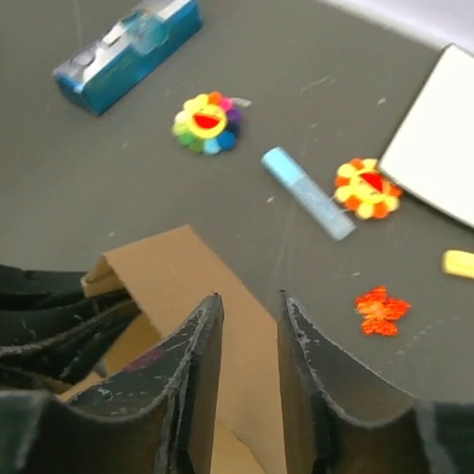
**Question:** How broad is the flower toy @ 206,122?
1. 7 centimeters
2. 11 centimeters
**Answer:** 1. 7 centimeters

**Question:** Which one's nearer, the box @ 139,42 or the yellow marker @ 461,263?
1. the box
2. the yellow marker
**Answer:** 2. the yellow marker

**Question:** Estimate the distance between the camera and the light blue marker @ 276,161.
1. 88 centimeters
2. 48 centimeters
**Answer:** 2. 48 centimeters

**Question:** how far away is the yellow marker @ 461,263 from the box @ 139,42
1. 7 centimeters
2. 13 centimeters
3. 41 centimeters
4. 23 centimeters
**Answer:** 3. 41 centimeters

